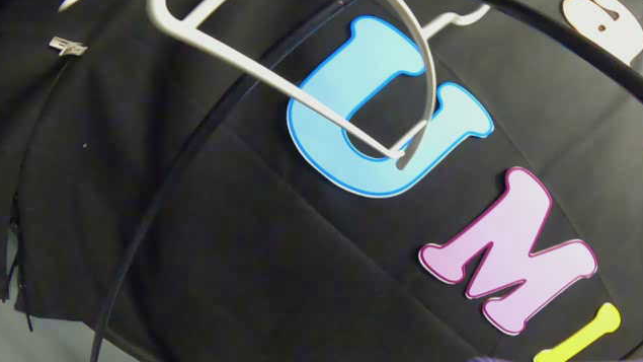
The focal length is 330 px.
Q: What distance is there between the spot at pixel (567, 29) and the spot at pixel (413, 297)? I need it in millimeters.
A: roughly 569 millimeters
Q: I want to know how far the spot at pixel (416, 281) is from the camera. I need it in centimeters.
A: The spot at pixel (416, 281) sits about 56.5 centimeters away.
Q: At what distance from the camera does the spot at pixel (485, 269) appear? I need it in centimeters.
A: 52.8 centimeters or so.
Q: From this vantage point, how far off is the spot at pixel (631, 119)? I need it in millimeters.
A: About 459 millimeters from the camera.
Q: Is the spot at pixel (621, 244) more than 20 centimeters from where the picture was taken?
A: Yes.
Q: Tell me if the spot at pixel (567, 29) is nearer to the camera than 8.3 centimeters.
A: No.
